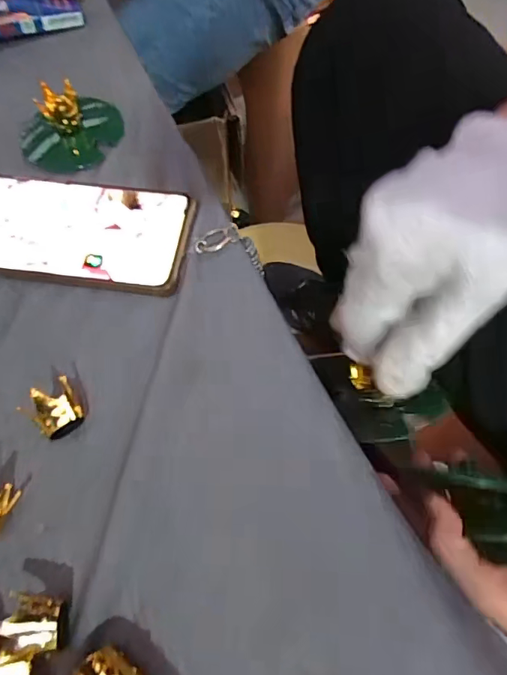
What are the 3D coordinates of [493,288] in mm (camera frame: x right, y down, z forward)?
(113, -23, 230)

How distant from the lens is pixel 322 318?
2.156 ft

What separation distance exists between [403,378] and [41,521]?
200mm

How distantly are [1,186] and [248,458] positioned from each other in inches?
9.89

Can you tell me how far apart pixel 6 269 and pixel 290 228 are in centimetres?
62.7

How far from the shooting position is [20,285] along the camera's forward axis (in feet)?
0.97

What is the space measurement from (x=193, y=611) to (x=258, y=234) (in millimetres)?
720

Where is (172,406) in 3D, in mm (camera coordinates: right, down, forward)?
(-44, 38, 254)

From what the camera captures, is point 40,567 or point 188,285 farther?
point 188,285

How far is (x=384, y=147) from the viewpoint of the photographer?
1.616ft

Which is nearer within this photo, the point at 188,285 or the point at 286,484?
the point at 286,484

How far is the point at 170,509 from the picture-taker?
233mm

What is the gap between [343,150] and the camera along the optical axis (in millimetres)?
495

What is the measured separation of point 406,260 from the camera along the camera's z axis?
9.12 inches

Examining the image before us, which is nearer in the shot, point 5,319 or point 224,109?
point 5,319

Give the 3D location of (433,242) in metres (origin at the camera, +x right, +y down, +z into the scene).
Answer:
(0.084, -0.044, 0.226)

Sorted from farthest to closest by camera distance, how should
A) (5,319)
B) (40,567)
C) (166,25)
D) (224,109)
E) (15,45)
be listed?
(224,109) > (166,25) > (15,45) > (5,319) > (40,567)

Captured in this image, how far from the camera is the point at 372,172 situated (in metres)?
0.52

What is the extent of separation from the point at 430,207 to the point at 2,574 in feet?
0.90

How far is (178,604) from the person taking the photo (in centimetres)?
21.5

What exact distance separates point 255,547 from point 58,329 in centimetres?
17.0

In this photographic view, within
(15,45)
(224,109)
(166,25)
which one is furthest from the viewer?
(224,109)

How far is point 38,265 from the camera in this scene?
0.29 m
